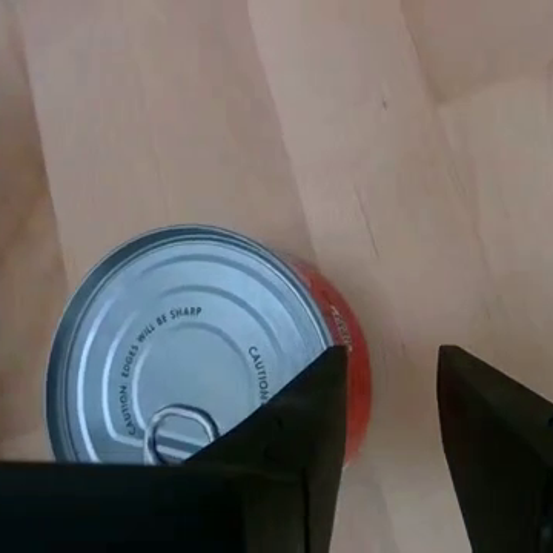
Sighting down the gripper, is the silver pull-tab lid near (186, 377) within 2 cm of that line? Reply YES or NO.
NO
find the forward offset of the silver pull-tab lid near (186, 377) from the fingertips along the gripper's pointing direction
approximately 7 mm
